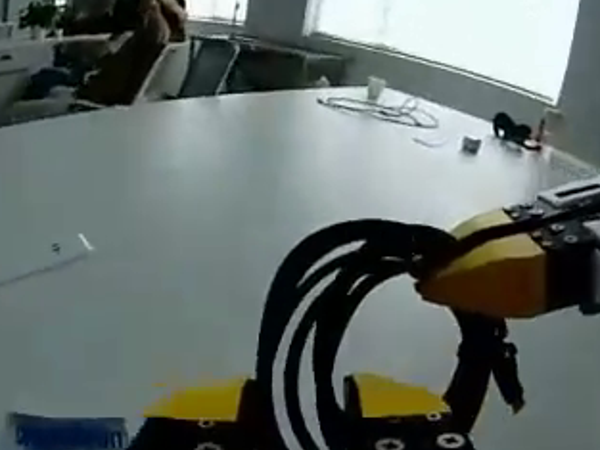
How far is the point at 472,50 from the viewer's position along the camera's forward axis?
1965 mm

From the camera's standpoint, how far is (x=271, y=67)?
2546 millimetres

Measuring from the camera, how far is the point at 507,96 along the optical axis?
1.87 meters

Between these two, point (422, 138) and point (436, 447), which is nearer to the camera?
point (436, 447)

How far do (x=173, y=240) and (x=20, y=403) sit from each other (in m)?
0.28

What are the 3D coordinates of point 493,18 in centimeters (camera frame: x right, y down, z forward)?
(106.5, -111.5, 181.5)

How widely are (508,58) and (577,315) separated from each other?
6.152 feet

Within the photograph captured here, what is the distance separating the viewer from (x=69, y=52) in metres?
2.57

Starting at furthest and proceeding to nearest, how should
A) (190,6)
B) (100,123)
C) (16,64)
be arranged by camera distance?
(190,6), (16,64), (100,123)

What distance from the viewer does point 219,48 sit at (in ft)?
4.44

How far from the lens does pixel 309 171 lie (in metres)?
0.75

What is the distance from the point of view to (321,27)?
2.59m

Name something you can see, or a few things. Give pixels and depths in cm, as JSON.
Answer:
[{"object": "white table", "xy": [156, 203], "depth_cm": 56.1}]

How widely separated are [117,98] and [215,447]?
197.3cm

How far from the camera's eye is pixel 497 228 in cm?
14.7

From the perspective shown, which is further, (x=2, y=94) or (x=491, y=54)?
(x=2, y=94)

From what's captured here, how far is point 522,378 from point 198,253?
392 millimetres

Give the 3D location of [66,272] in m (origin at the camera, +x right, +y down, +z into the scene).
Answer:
(-0.259, 0.057, 0.394)
